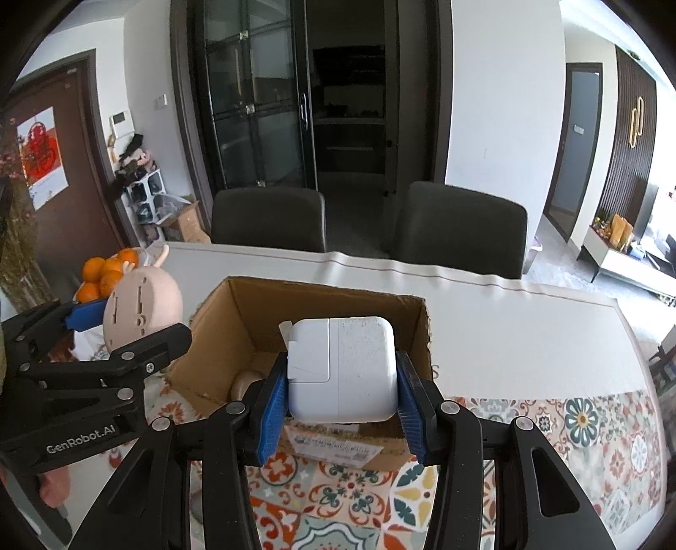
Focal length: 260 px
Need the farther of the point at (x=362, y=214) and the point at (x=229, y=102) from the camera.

the point at (x=362, y=214)

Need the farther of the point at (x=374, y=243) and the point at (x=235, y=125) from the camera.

the point at (x=374, y=243)

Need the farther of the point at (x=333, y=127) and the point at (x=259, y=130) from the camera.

the point at (x=333, y=127)

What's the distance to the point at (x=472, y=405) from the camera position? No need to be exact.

0.3 m

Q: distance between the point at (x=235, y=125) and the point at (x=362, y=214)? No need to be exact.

1.3 m

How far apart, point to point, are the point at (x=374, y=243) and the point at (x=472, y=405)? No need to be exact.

1.7 m

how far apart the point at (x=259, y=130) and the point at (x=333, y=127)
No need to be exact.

1.8 m

